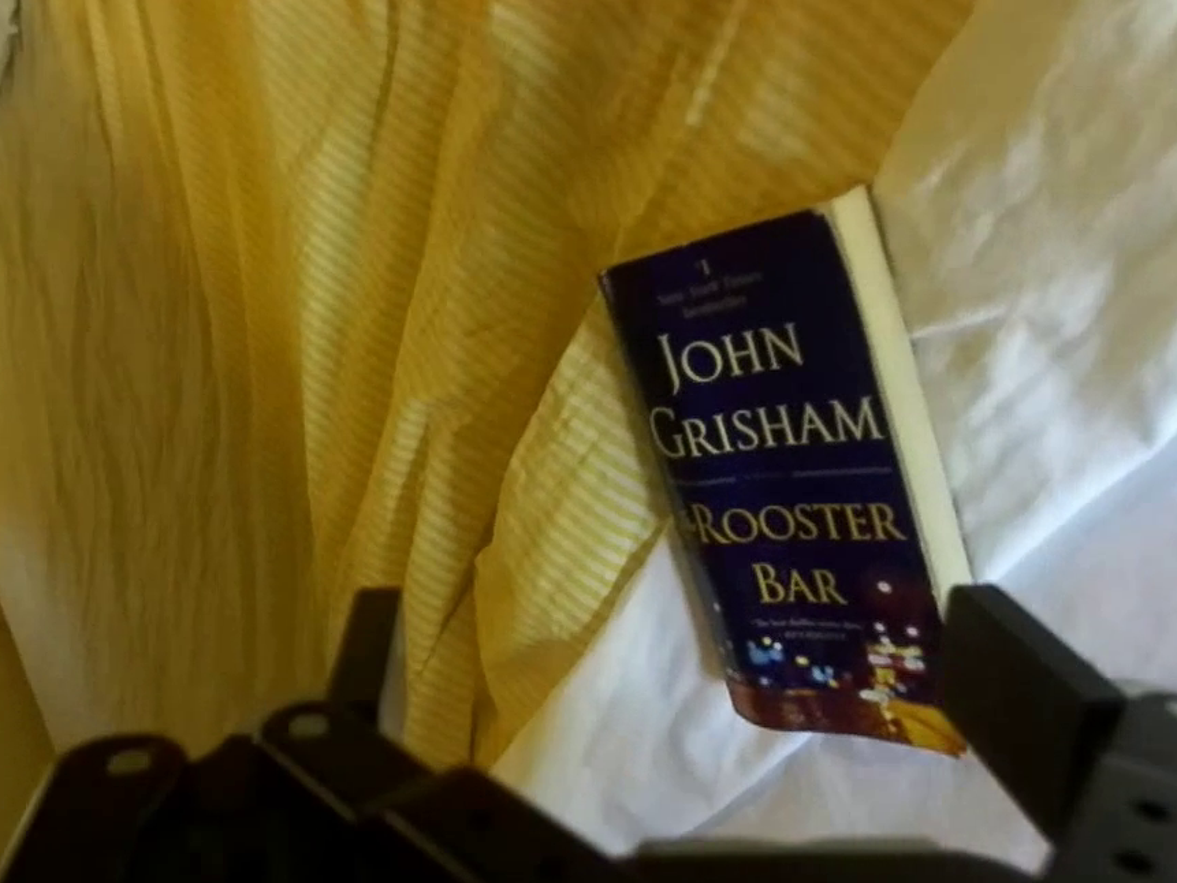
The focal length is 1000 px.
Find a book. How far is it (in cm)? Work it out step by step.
Pixel: (755, 312)
Opposite edges: (731, 232), (887, 740)
Apparent span = √((887 - 731)² + (740 - 232)²) = 531 px
Actual span ≈ 18.9 cm
Distance = focal length × actual span / apparent span = 1000 × 18.9 / 531 = 35.6 cm
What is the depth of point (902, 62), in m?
0.28
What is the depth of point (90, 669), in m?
1.22
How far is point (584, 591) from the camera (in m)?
0.44
